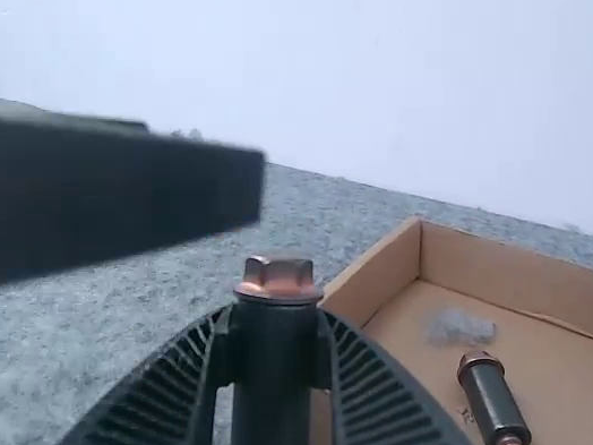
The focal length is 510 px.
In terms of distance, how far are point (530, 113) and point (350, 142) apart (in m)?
0.147

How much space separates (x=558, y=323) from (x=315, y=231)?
0.547 ft

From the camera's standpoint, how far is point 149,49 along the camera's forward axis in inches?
20.13

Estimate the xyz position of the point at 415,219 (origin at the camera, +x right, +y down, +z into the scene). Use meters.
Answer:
(0.070, -0.002, 0.299)

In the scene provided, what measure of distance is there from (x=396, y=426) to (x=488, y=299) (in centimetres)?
23.1

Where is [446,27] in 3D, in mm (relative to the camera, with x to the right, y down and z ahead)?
(113, -146, 380)

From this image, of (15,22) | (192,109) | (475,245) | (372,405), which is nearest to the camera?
(372,405)

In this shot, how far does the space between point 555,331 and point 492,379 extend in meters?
0.077

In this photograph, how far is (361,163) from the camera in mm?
453

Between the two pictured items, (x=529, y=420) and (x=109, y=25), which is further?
(x=109, y=25)

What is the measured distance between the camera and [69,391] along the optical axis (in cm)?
22.7

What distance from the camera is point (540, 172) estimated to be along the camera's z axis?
38.8 cm

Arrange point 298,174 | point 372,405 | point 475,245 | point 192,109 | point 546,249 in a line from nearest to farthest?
1. point 372,405
2. point 475,245
3. point 546,249
4. point 298,174
5. point 192,109

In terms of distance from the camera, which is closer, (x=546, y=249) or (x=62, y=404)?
(x=62, y=404)

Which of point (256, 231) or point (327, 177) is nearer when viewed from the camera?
point (256, 231)

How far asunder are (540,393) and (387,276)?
9.0cm

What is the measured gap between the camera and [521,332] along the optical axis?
27.2cm

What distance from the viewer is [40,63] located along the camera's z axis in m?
0.588

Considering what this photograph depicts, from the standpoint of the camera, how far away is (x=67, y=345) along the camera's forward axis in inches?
9.96

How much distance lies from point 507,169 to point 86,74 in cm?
44.5

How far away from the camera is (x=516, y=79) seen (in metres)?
0.372

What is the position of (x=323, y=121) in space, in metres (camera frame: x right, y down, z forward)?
(0.024, -0.090, 0.455)

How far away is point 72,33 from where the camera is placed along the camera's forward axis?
548 millimetres
